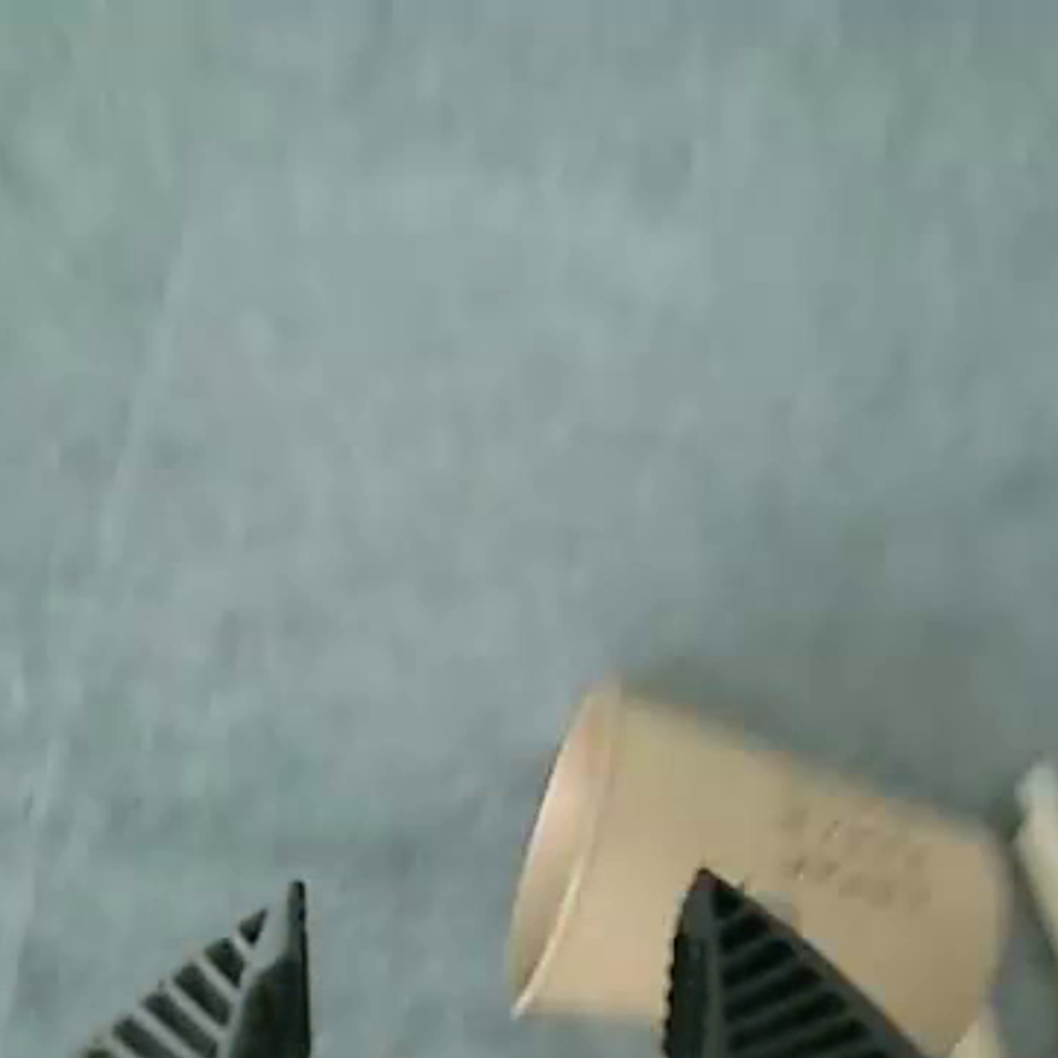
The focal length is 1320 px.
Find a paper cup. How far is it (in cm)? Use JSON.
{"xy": [660, 792], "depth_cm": 26.1}
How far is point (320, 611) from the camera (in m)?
0.348
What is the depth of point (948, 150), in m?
0.375
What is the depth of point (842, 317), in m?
0.362
